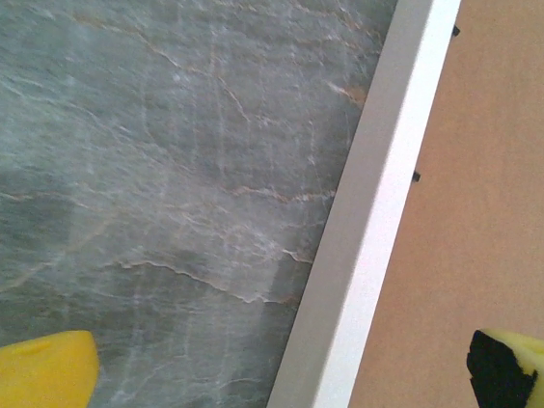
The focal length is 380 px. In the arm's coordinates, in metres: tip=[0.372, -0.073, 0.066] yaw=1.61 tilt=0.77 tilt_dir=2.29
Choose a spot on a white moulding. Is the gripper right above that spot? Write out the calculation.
White moulding: at (311, 395)
Going straight down, the gripper lands at: (193, 307)
Offset right in the picture ≈ 0.036 m
Offset up in the picture ≈ -0.034 m
Picture right, in the arm's axes = (cos(yaw), sin(yaw)) = (cos(1.61), sin(1.61)) = (-0.039, 0.999)
Picture up, in the arm's axes = (-sin(yaw), cos(yaw)) = (-0.999, -0.039)
Move = offset right · picture right + offset up · picture up = 0.036 · (-0.039, 0.999) + (-0.034) · (-0.999, -0.039) = (0.033, 0.037) m
Target = tip + move = (0.372, -0.073) + (0.033, 0.037) = (0.405, -0.036) m
Distance to move = √(0.033² + 0.037²) = 0.050 m
Lined up (within 0.02 m)? 0.050 ≥ 0.02, so no
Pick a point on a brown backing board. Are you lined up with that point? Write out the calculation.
Brown backing board: at (492, 249)
Going straight down, the gripper lands at: (193, 307)
Offset right in the picture ≈ 0.187 m
Offset up in the picture ≈ 0.009 m
Picture right, in the arm's axes = (cos(yaw), sin(yaw)) = (cos(1.61), sin(1.61)) = (-0.039, 0.999)
Picture up, in the arm's axes = (-sin(yaw), cos(yaw)) = (-0.999, -0.039)
Move = offset right · picture right + offset up · picture up = 0.187 · (-0.039, 0.999) + 0.009 · (-0.999, -0.039) = (-0.016, 0.186) m
Target = tip + move = (0.372, -0.073) + (-0.016, 0.186) = (0.356, 0.113) m
Distance to move = √((-0.016)² + 0.186²) = 0.187 m
Lined up (within 0.02 m)? 0.187 ≥ 0.02, so no
